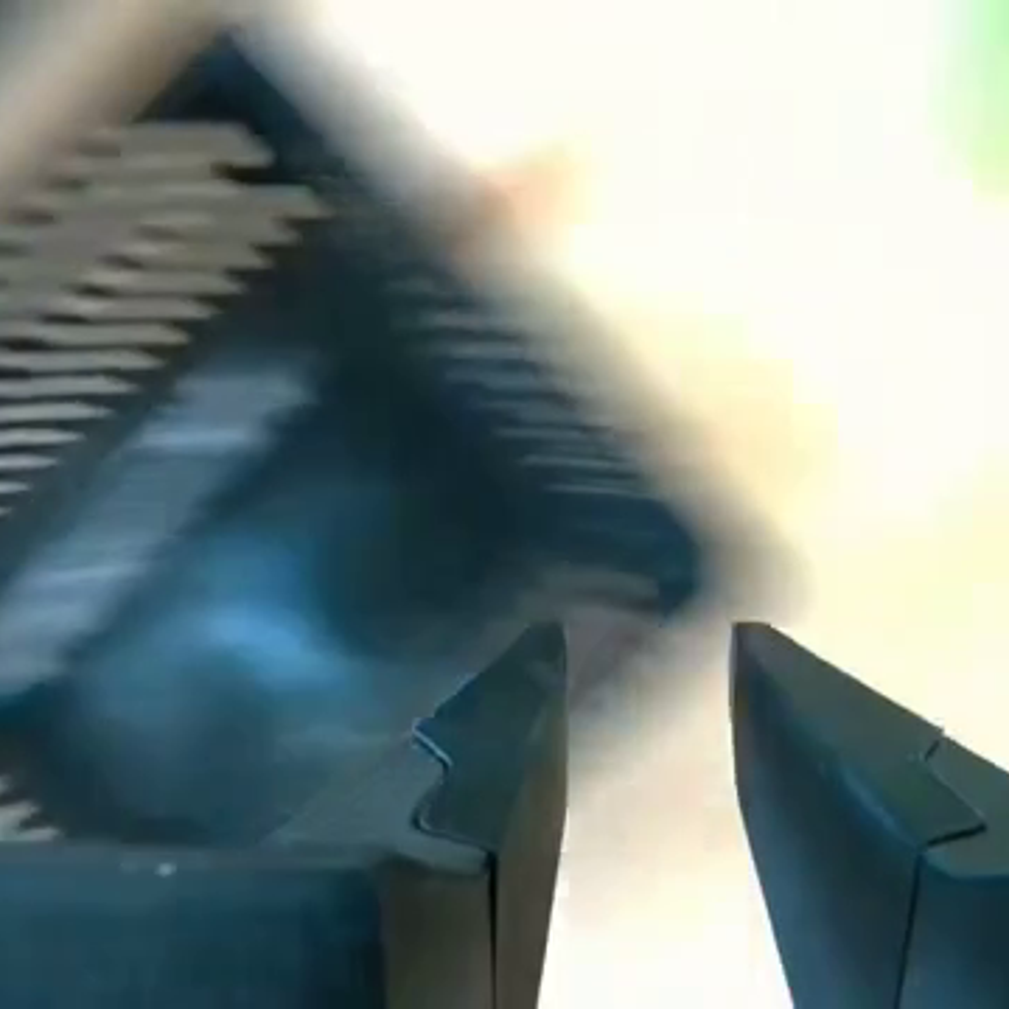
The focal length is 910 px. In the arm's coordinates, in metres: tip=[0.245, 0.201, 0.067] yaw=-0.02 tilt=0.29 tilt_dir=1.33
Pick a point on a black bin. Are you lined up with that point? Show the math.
Black bin: pixel (93, 505)
Where the gripper would land: (601, 581)
Error right in the image ~ -0.097 m
Error up in the image ~ 0.016 m
Image right, in the arm's axes = (cos(yaw), sin(yaw)) = (cos(-0.02), sin(-0.02)) = (1.000, -0.020)
Image up, in the arm's axes = (-sin(yaw), cos(yaw)) = (0.020, 1.000)
Move = error right * image right + error up * image up = -0.097 * (1.000, -0.020) + 0.016 * (0.020, 1.000) = (-0.097, 0.018) m
Goal = tip + move = (0.245, 0.201) + (-0.097, 0.018) = (0.148, 0.219) m
Distance to move = sqrt((-0.097)**2 + 0.018**2) = 0.099 m
Lined up (within 0.02 m)? 0.099 >= 0.02, so no
